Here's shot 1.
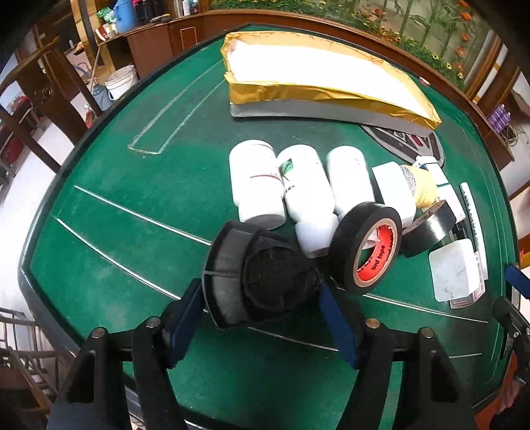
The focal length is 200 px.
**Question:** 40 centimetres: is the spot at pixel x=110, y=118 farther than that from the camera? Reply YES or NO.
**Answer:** NO

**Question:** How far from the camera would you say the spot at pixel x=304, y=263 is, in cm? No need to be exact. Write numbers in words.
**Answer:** Eleven centimetres

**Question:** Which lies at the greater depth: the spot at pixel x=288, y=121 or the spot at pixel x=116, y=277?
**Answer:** The spot at pixel x=288, y=121

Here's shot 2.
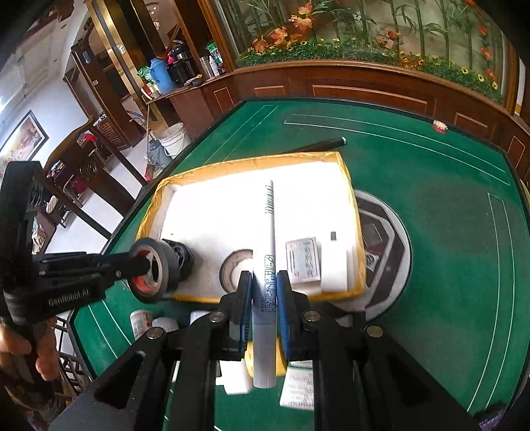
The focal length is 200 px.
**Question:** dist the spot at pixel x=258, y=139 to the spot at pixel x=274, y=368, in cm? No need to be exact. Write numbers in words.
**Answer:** Forty-one centimetres

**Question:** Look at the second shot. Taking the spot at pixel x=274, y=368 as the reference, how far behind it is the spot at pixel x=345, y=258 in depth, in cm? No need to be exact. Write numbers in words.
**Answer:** Seven centimetres

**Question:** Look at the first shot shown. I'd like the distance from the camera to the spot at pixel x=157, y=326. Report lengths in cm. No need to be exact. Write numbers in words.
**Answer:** Seven centimetres

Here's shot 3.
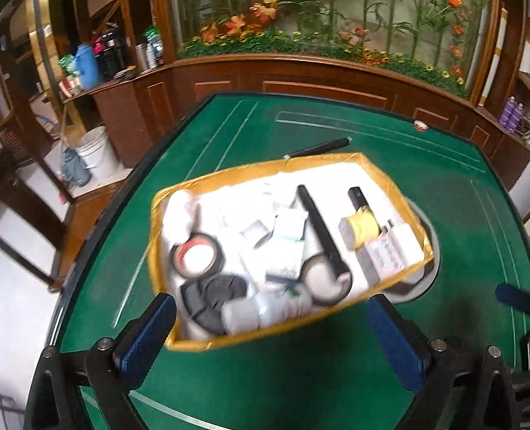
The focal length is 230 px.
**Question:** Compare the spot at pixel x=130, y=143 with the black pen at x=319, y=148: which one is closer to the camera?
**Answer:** The black pen at x=319, y=148

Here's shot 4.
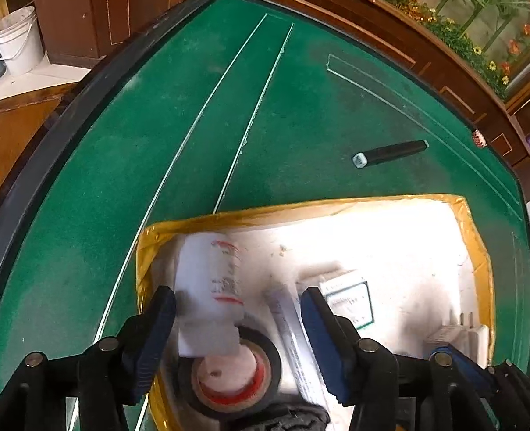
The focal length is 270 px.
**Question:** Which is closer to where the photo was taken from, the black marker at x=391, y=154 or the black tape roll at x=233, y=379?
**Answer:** The black tape roll

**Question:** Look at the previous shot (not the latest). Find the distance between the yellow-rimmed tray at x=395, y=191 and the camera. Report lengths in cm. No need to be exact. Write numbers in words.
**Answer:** Twenty-six centimetres

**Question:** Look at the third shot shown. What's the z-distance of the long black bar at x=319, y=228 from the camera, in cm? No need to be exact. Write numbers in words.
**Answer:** Twenty-five centimetres

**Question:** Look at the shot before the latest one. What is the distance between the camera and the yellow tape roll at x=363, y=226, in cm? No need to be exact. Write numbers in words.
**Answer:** Twenty-four centimetres

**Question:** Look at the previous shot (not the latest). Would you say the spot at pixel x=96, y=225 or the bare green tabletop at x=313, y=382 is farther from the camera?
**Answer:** The spot at pixel x=96, y=225

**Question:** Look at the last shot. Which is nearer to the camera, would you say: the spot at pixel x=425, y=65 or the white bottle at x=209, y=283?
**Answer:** The white bottle at x=209, y=283

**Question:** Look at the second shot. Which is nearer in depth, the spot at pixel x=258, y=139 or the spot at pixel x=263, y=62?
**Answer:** The spot at pixel x=258, y=139

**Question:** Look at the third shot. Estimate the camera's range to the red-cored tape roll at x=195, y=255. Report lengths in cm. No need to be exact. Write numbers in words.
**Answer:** Twenty-five centimetres

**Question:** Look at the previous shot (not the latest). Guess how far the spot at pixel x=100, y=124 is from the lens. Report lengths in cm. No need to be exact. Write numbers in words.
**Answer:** One hundred forty-eight centimetres

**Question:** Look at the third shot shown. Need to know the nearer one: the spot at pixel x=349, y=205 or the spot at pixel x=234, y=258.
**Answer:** The spot at pixel x=234, y=258

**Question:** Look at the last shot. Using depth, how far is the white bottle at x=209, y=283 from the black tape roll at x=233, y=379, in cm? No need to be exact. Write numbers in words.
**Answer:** Seven centimetres

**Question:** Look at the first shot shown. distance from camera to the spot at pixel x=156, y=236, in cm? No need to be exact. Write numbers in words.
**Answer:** Fourteen centimetres

